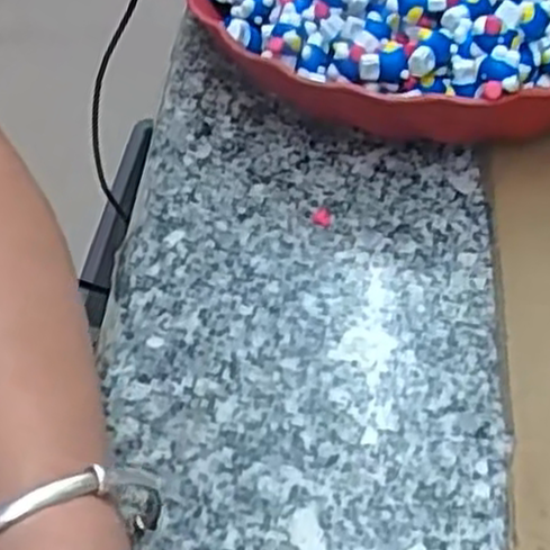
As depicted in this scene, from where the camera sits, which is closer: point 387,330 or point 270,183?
point 387,330

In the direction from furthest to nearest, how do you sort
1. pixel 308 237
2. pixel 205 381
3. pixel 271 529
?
pixel 308 237, pixel 205 381, pixel 271 529

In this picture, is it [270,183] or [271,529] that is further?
[270,183]

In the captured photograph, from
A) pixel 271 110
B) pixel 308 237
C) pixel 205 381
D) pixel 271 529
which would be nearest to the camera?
pixel 271 529

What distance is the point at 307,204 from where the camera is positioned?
342mm

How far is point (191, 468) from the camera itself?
0.282 meters

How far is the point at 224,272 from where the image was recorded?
1.072 ft

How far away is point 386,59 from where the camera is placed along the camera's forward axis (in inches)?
12.15

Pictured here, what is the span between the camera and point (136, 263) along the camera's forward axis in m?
0.334

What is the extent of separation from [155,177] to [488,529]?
0.190 metres

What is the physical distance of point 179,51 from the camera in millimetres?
404

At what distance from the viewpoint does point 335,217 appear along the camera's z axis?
33.5cm

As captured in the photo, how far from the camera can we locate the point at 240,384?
0.976ft

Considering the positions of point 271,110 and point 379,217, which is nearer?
point 379,217

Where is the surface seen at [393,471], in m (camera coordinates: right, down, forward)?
(0.037, 0.062, 0.273)

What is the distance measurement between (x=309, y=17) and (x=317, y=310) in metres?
0.123

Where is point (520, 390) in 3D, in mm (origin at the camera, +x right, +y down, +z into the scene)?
(81, 38, 285)

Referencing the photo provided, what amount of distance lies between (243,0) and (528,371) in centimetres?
19.6

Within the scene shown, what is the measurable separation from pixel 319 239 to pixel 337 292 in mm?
25

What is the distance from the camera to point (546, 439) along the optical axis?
0.893ft

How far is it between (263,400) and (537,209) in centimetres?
12.7

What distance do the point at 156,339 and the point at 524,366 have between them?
0.422 ft

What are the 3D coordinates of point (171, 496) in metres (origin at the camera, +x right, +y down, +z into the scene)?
(-0.032, 0.069, 0.277)
